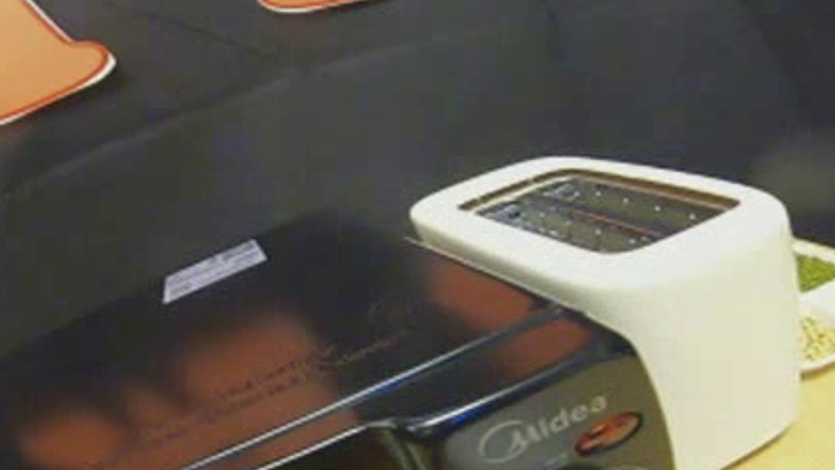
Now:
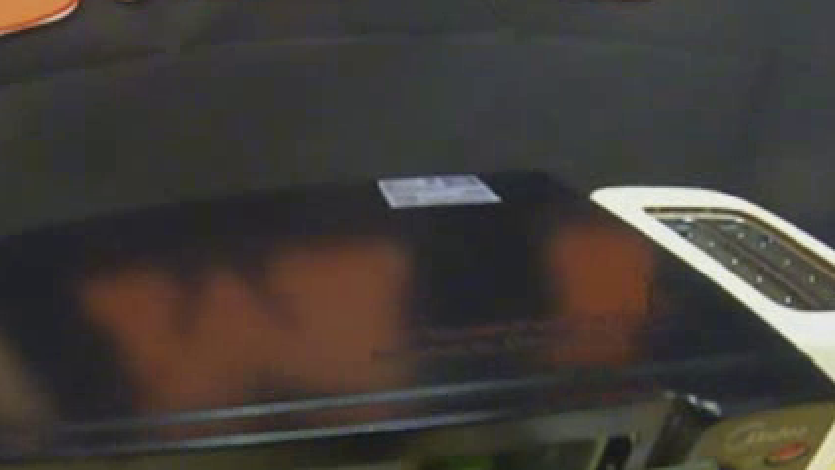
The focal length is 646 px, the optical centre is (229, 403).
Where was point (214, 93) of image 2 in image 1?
[48, 223]
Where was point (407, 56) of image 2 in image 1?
[208, 128]
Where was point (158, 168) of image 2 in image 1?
[28, 309]
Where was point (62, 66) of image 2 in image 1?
out of view
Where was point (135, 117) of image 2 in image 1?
out of view
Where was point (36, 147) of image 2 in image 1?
out of view
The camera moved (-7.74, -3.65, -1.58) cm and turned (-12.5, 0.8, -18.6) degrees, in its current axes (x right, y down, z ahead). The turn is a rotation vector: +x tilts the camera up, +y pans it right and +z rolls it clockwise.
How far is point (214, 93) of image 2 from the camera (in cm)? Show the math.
In image 1: (48, 223)
Lens distortion: too large to triangulate
Depth by eye ≈ 54.9 cm
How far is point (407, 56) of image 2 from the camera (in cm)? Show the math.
In image 1: (208, 128)
Lens distortion: too large to triangulate
Depth by eye ≈ 50.7 cm
